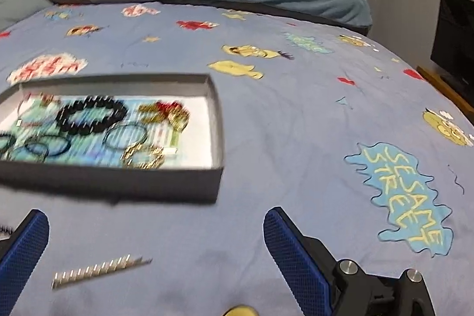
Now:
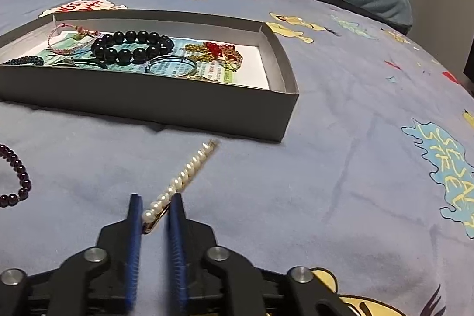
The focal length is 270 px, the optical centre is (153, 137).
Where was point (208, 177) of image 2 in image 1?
[153, 243]
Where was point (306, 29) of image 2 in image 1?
[258, 60]
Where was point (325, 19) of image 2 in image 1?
[280, 41]
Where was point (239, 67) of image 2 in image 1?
[185, 126]
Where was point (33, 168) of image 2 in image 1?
hidden
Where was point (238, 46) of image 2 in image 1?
[186, 101]
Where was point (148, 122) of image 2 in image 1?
[107, 196]
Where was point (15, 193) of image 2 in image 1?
hidden
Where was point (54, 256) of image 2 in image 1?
[49, 310]
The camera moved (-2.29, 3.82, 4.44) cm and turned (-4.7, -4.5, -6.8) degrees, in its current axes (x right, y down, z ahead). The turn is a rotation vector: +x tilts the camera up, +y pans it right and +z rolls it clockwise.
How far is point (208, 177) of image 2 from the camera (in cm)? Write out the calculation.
In image 1: (153, 243)
Lens distortion: too large to triangulate
Depth ≈ 13.8 cm
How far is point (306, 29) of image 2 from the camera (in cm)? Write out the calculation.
In image 1: (258, 60)
Lens distortion: too large to triangulate
Depth ≈ 42.0 cm
